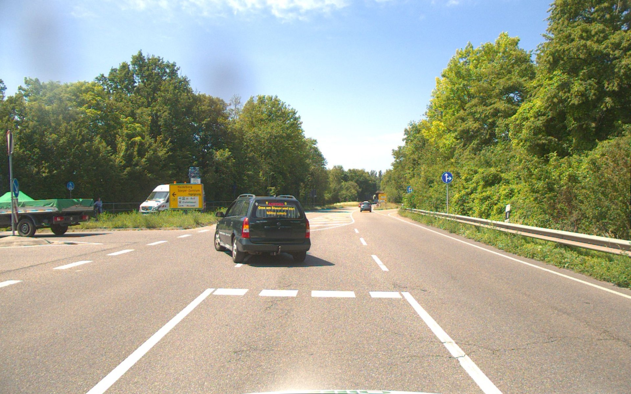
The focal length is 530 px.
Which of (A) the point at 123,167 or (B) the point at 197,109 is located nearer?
(A) the point at 123,167

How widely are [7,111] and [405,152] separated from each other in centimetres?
4009

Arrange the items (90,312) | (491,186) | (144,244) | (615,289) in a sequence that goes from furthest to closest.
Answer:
(491,186) > (144,244) > (615,289) > (90,312)

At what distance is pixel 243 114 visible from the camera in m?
75.9

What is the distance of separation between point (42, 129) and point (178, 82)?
55.4 feet

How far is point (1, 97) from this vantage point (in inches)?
1703

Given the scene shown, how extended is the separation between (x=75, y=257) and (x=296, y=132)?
6393cm

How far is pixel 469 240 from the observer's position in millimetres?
18845

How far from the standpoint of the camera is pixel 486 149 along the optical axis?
112 feet

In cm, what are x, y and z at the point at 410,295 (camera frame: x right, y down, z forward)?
(141, 151, 827)

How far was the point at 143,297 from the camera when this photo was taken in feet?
25.2

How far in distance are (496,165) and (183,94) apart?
34350 millimetres

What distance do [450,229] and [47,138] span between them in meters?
34.2

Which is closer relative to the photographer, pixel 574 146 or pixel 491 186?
pixel 574 146

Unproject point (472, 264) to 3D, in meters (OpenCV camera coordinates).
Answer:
(3.49, 1.55, 12.21)

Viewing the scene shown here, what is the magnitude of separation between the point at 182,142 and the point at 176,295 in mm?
47077

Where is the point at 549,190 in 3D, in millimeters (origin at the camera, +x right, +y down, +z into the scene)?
(8116, -107, 18857)

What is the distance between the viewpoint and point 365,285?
9163mm

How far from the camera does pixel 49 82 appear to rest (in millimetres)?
45502

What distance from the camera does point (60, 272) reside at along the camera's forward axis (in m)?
10.3

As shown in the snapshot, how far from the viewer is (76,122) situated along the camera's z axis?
41.6 m

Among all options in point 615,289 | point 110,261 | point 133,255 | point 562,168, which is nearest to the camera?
point 615,289

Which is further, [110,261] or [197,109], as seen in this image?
[197,109]
